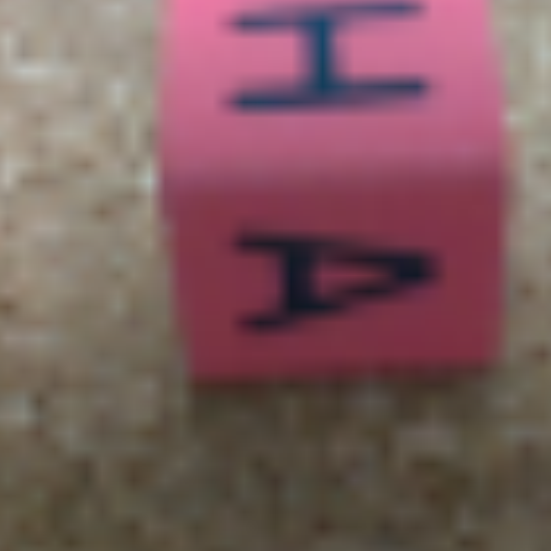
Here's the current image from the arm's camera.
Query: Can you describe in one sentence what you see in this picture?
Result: I see a blurry close-up of a pink block with dark letters on its faces, resting on a speckled brownish surface.
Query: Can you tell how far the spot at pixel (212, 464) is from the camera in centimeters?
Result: 18.3
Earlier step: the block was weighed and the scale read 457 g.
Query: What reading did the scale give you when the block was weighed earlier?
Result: 457 g
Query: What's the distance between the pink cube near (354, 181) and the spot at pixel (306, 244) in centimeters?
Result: 1.0
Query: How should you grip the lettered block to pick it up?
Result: Squeeze gently on two opposite sides.
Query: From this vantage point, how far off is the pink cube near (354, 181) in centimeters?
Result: 16.4
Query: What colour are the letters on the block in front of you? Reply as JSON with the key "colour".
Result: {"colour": "black"}
